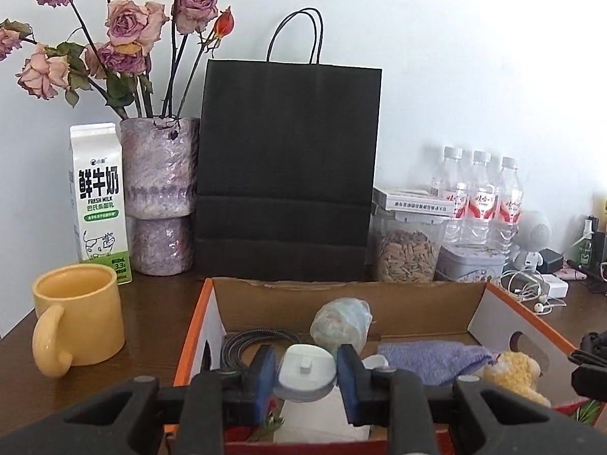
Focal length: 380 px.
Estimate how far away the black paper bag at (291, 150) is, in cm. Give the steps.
Real span ≈ 24.5 cm
Opposite edges: (199, 143), (374, 157)
Span in pixels = √((374 − 199)² + (157 − 143)²) = 176 px
Depth = focal length × real span ÷ span in pixels = 380 × 24.5 ÷ 176 = 52.9 cm
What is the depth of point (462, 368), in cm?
25.7
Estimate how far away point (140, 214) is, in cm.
50.5
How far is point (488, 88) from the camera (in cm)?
59.8
